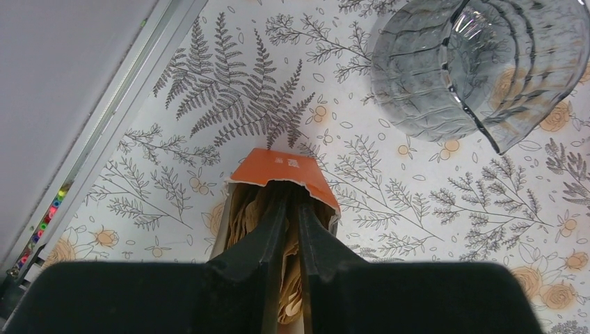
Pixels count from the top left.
<question>I need to know which of the surface at (70, 94) and the surface at (370, 27) is farther from the camera.</question>
<answer>the surface at (70, 94)</answer>
<question>Camera-to-surface at (443, 159) range?</question>
<answer>259 mm</answer>
<question>Would the surface at (249, 141) be more than 200 mm from the camera in this shot?</question>
<answer>yes</answer>
<question>Estimate the distance from the camera to the surface at (181, 232).</question>
<answer>270 mm</answer>
